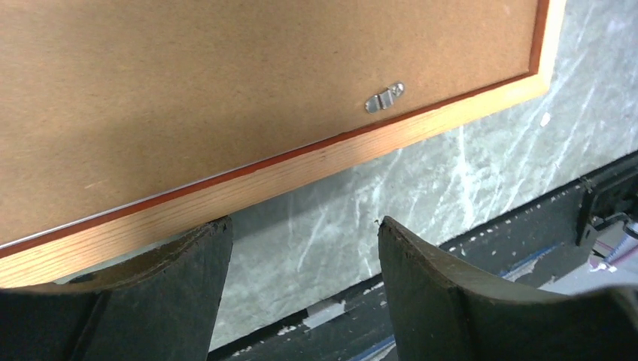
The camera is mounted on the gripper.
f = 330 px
(1) Please say whether the small metal clip near (381, 101) lies to the right of the robot's hand. (yes/no)
Solution: yes
(2) Approach-axis distance from fingertips to the small metal clip near (381, 101), please. Answer in a sentence.
Solution: In the gripper's forward direction, the gap from the tips to the small metal clip near (381, 101) measures 2 inches.
